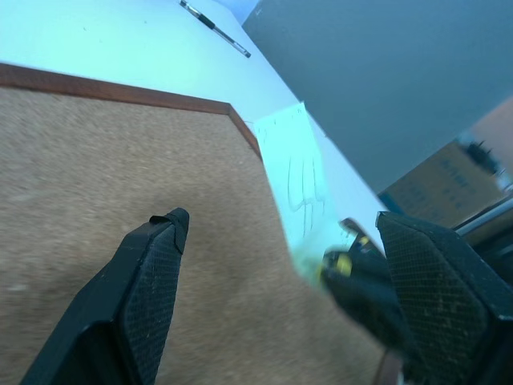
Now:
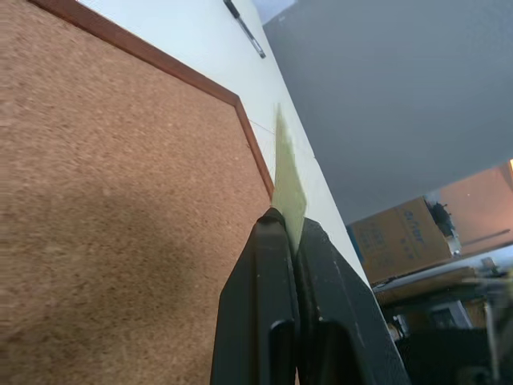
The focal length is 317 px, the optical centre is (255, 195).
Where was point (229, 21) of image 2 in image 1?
[206, 33]
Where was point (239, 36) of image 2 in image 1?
[219, 45]
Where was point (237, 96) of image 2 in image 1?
[228, 104]
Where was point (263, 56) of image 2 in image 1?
[248, 55]
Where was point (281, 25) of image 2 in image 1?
[260, 18]
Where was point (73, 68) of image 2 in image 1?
[72, 132]
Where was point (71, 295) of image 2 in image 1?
hidden
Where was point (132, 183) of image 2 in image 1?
[146, 213]
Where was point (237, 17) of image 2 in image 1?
[213, 27]
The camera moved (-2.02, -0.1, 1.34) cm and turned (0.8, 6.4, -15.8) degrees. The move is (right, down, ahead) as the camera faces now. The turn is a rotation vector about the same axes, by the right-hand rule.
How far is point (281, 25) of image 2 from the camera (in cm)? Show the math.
In image 1: (260, 18)
Lens distortion: small
Corrected for the turn = (260, 18) rotated by (-0.8, -6.4, 15.8) degrees = (272, 28)
Shift in x = 272 - 281 = -9 px, too small to triangulate
Depth by eye ~ 72.5 cm
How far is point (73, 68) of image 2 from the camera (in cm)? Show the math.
In image 1: (72, 132)
Lens distortion: small
Corrected for the turn = (72, 132) rotated by (-0.8, -6.4, 15.8) degrees = (49, 77)
Shift in x = 49 - 73 = -24 px
Pixels from centre = 49 - 255 = -206 px
Depth = (focal length * move right - pixels from centre * move ahead) / shift = (317 * (-2.02) - (-206) * 1.34) / (-24) = (-640.34 - (-276.04)) / (-24) = -364.3 / (-24) = 15.2 cm
